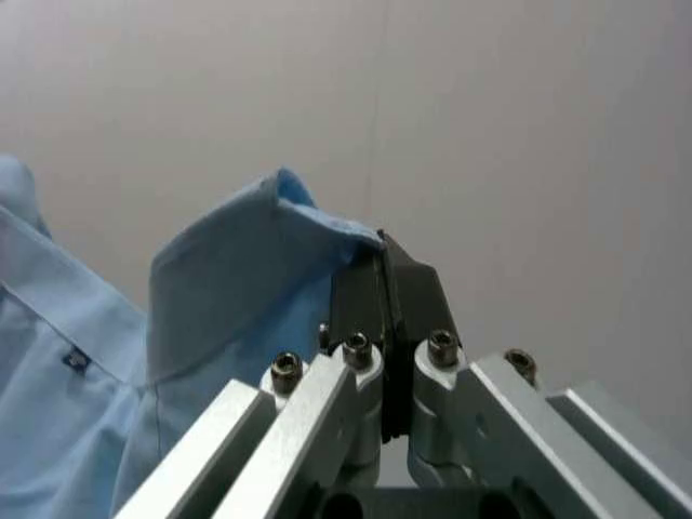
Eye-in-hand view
Q: Quick one: depth of the point at (500, 110), in meters? Round it. Answer in JSON.
A: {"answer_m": 0.60}
Q: How far does the point at (414, 238) lie from the point of view of this shot, in meters? Round it. Answer in JSON.
A: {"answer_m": 0.66}
Q: Compare the depth of the point at (608, 249) and the point at (395, 122). Which is farther? Answer in JSON.
A: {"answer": "point at (395, 122)"}
